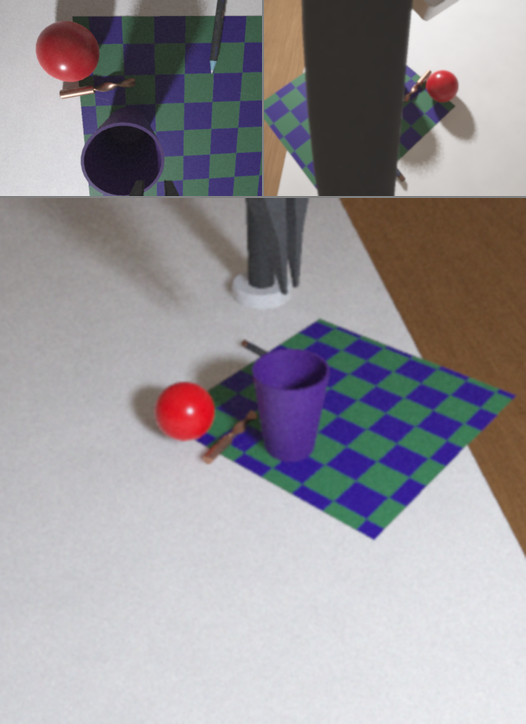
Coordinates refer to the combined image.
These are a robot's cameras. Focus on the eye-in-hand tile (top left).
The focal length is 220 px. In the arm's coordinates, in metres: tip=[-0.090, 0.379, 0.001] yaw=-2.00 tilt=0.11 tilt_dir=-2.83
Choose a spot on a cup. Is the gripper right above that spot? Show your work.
Cup: pixel (122, 154)
Going straight down, the gripper lands at: (147, 128)
Gap right in the picture ≈ -0.029 m
Gap up in the picture ≈ -0.051 m
Picture right, in the arm's axes = (cos(yaw), sin(yaw)) = (cos(-2.00), sin(-2.00)) = (-0.416, -0.909)
Picture up, in the arm's axes = (-sin(yaw), cos(yaw)) = (0.909, -0.416)
Move = gap right × picture right + gap up × picture up = -0.029 × (-0.416, -0.909) + (-0.051) × (0.909, -0.416) = (-0.034, 0.048) m
Goal = tip + move = (-0.090, 0.379) + (-0.034, 0.048) = (-0.124, 0.427) m
Distance to move = √((-0.034)² + 0.048²) = 0.059 m
Lined up (within 0.02 m)? 0.059 ≥ 0.02, so no
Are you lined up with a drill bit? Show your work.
Drill bit: pixel (93, 88)
Going straight down, the gripper lands at: (147, 128)
Gap right in the picture ≈ -0.066 m
Gap up in the picture ≈ 0.033 m
Picture right, in the arm's axes = (cos(yaw), sin(yaw)) = (cos(-2.00), sin(-2.00)) = (-0.416, -0.909)
Picture up, in the arm's axes = (-sin(yaw), cos(yaw)) = (0.909, -0.416)
Move = gap right × picture right + gap up × picture up = -0.066 × (-0.416, -0.909) + 0.033 × (0.909, -0.416) = (0.057, 0.046) m
Goal = tip + move = (-0.090, 0.379) + (0.057, 0.046) = (-0.033, 0.425) m
Distance to move = √(0.057² + 0.046²) = 0.073 m
Lined up (within 0.02 m)? 0.073 ≥ 0.02, so no
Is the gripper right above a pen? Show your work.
Pen: pixel (218, 25)
Going straight down, the gripper lands at: (147, 128)
Gap right in the picture ≈ 0.094 m
Gap up in the picture ≈ 0.111 m
Picture right, in the arm's axes = (cos(yaw), sin(yaw)) = (cos(-2.00), sin(-2.00)) = (-0.416, -0.909)
Picture up, in the arm's axes = (-sin(yaw), cos(yaw)) = (0.909, -0.416)
Move = gap right × picture right + gap up × picture up = 0.094 × (-0.416, -0.909) + 0.111 × (0.909, -0.416) = (0.062, -0.132) m
Goal = tip + move = (-0.090, 0.379) + (0.062, -0.132) = (-0.028, 0.247) m
Distance to move = √(0.062² + (-0.132)²) = 0.146 m
Lined up (within 0.02 m)? 0.146 ≥ 0.02, so no
